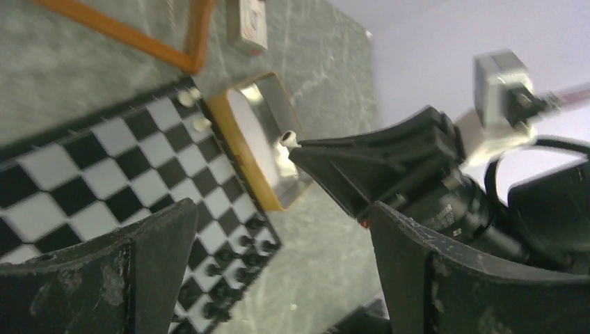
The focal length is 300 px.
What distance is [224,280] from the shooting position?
15.23 inches

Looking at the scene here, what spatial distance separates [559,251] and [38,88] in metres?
0.458

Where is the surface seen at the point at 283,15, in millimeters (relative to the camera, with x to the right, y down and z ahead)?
(-21, -296, 577)

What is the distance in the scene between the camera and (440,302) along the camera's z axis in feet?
0.251

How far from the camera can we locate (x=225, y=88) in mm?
449

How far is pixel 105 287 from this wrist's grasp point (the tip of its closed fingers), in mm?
85

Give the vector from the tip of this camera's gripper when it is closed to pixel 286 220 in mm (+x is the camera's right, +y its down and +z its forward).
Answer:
(-7, 70, 363)

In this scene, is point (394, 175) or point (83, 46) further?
point (83, 46)

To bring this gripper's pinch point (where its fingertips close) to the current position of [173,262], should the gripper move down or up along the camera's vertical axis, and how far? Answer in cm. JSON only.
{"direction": "down", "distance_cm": 2.0}

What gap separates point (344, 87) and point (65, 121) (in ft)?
1.884

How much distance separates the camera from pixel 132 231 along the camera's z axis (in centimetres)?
9.9

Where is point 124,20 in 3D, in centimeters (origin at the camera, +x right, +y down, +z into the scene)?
(-19.8, -17.3, 34.7)

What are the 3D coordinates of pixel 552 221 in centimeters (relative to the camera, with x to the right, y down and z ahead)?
(17.8, 3.6, 20.4)

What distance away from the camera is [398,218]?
0.114 metres

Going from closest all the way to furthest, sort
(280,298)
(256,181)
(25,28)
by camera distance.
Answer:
1. (25,28)
2. (256,181)
3. (280,298)

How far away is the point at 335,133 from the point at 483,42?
0.440 metres

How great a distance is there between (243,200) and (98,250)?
1.138 ft

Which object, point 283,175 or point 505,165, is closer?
point 283,175

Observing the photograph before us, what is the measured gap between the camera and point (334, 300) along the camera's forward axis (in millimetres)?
584

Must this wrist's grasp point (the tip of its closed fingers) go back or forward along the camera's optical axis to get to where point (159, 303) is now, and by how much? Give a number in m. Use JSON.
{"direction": "back", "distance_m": 0.041}

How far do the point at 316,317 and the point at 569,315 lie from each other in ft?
1.805

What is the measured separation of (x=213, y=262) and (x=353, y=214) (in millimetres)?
209

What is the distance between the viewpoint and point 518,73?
0.183 metres

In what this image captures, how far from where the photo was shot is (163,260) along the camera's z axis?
11.0 cm

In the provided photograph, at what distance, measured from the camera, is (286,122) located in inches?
19.78

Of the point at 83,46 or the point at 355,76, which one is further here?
the point at 355,76

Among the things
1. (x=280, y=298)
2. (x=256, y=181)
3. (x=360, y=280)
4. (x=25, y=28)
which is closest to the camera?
(x=25, y=28)
